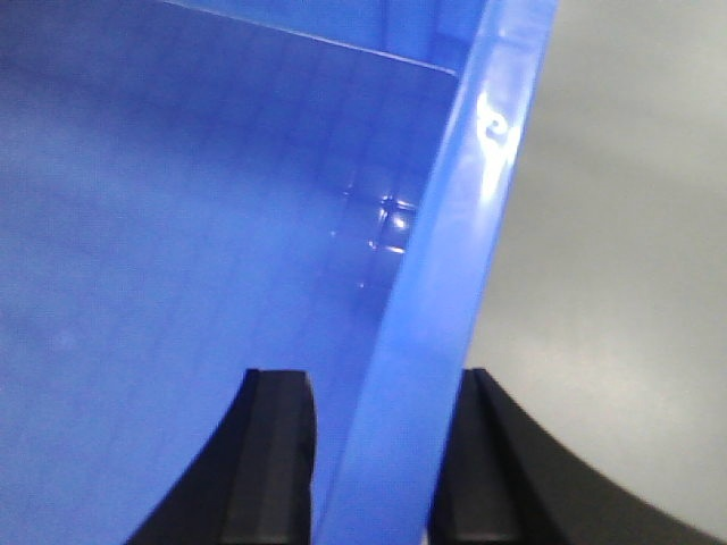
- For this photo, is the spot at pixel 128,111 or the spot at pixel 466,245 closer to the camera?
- the spot at pixel 466,245
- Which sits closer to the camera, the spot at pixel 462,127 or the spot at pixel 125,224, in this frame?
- the spot at pixel 462,127
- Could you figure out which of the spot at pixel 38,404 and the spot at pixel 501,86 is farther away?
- the spot at pixel 38,404
